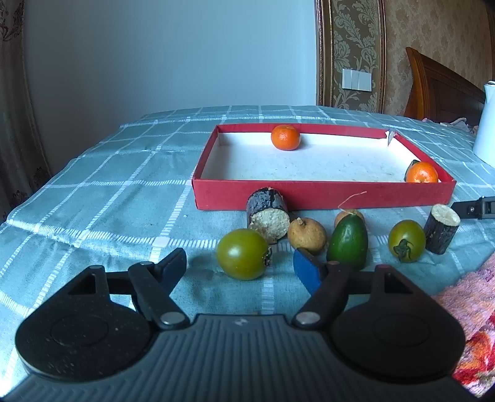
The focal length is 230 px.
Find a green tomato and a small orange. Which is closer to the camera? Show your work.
Green tomato: pixel (243, 254), depth ≈ 13.9 cm
Small orange: pixel (286, 138), depth ≈ 32.2 cm
Depths: 13.9 < 32.2
Answer: green tomato
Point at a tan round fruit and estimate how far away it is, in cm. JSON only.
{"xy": [306, 233], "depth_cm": 16.0}
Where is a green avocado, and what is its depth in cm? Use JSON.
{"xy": [348, 247], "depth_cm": 14.4}
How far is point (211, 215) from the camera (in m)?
0.22
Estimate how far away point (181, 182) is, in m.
0.28
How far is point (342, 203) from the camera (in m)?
0.21
